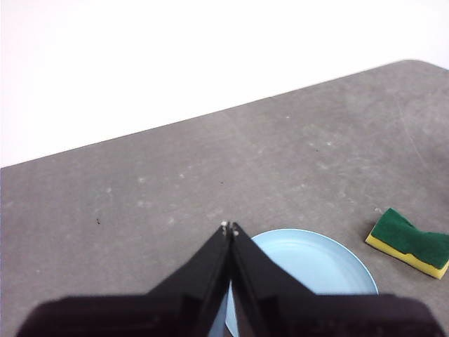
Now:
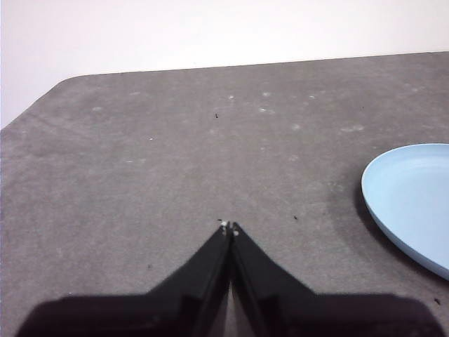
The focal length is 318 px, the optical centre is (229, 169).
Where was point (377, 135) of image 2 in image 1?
[233, 216]
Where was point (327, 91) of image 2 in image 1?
[193, 166]
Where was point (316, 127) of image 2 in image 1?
[186, 217]
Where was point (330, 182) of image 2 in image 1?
hidden
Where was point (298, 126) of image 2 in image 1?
[172, 220]
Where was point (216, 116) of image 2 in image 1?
[97, 221]
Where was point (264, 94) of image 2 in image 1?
[139, 180]
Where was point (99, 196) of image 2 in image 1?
out of view
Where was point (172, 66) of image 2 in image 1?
[40, 154]
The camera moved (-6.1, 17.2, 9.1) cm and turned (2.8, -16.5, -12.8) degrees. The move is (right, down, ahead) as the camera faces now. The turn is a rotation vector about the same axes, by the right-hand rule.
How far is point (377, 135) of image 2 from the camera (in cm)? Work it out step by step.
Match in image 1: (233, 216)
Lens distortion: small
Corrected for the turn = (233, 216) rotated by (-2.8, 16.5, 12.8) degrees = (314, 245)
Parallax in y = 245 - 135 = 110 px
Pixels from centre = 245 - 169 = 76 px
Depth = (focal length * move down - pixels from centre * move ahead) / parallax = (318 * 17.2 - 76 * 9.1) / 110 = (5469.6 - 691.6) / 110 = 4778 / 110 = 43.4 cm
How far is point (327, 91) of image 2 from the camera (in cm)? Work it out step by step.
Match in image 1: (193, 166)
Lens distortion: small
Corrected for the turn = (193, 166) rotated by (-2.8, 16.5, 12.8) degrees = (284, 184)
Parallax in y = 184 - 91 = 93 px
Pixels from centre = 184 - 169 = 15 px
Depth = (focal length * move down - pixels from centre * move ahead) / parallax = (318 * 17.2 - 15 * 9.1) / 93 = (5469.6 - 136.5) / 93 = 5333.1 / 93 = 57.3 cm
